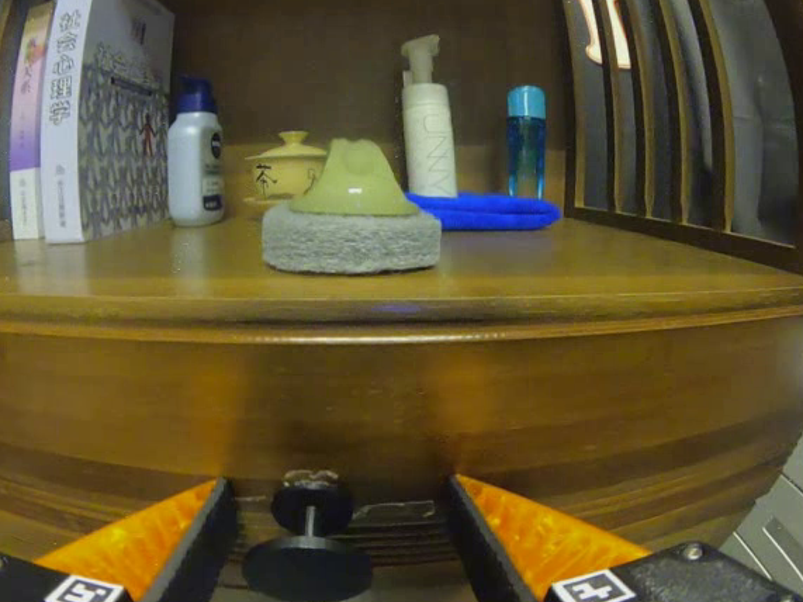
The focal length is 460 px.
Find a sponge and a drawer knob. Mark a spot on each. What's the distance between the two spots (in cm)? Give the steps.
Sponge: at (350, 210), depth ≈ 17.2 cm
Drawer knob: at (308, 559), depth ≈ 10.5 cm
Gap across the image ≈ 11.9 cm
Depth gap = 17.2 - 10.5 = 6.7 cm
Distance = √(gap across the image² + depth gap²) = √(11.9² + 6.7²) = 13.7 cm
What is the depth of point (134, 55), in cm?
30.7
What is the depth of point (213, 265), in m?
0.191
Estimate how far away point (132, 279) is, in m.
0.164
